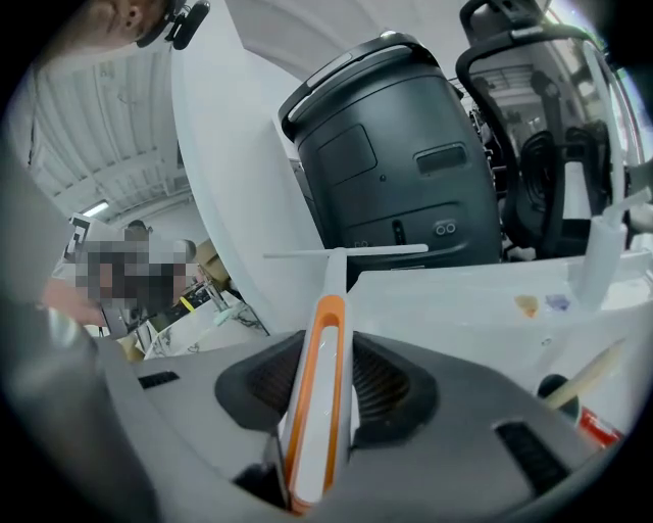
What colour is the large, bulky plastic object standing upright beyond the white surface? It is dark grey, almost black.
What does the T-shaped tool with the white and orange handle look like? A squeegee
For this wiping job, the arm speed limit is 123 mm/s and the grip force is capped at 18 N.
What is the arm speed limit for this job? 123 mm/s
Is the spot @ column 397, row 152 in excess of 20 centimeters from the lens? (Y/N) Y
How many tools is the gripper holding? The gripper is holding one tool.
